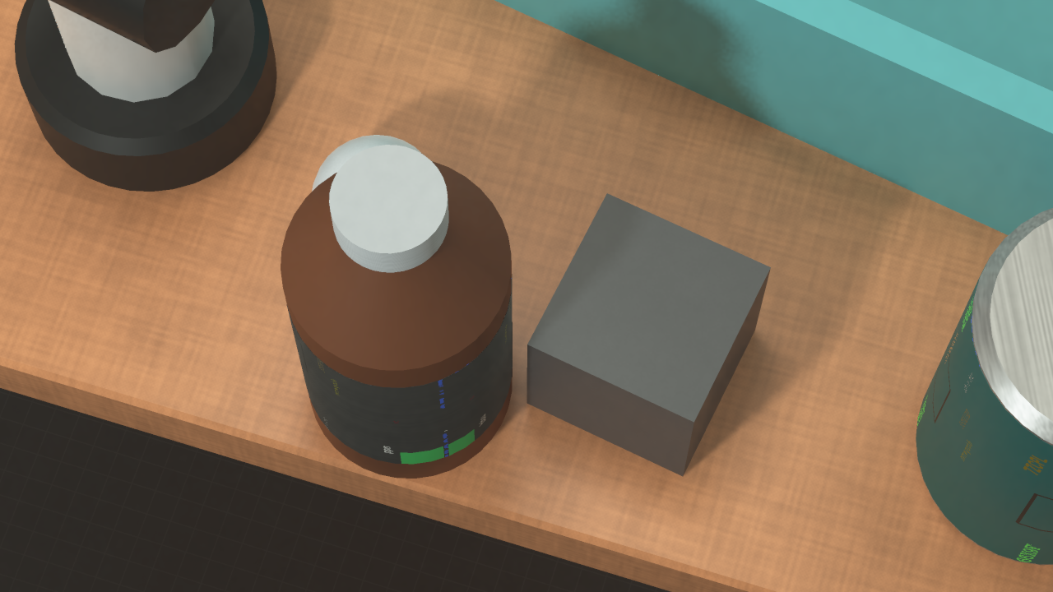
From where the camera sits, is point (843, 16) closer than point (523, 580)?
Yes

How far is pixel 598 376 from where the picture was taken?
0.719 m

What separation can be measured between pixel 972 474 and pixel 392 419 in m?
0.163

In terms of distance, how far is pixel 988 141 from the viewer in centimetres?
74.4

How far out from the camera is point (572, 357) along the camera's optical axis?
721 millimetres

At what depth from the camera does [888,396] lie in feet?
2.535

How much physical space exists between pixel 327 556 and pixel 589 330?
1.024m

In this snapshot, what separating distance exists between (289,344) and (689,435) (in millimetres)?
133

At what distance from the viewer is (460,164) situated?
2.625ft

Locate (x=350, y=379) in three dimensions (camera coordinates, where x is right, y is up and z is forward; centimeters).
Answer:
(-4.7, -2.3, 68.6)

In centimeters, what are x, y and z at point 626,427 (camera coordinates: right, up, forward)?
(2.9, -3.9, 74.7)

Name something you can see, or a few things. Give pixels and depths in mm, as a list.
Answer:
- cube [644,334]: 724 mm

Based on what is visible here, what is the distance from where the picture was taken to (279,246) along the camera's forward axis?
2.592 ft

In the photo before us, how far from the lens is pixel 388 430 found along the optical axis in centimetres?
72.0

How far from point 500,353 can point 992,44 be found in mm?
210

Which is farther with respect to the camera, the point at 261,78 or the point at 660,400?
the point at 261,78

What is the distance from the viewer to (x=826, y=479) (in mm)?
763
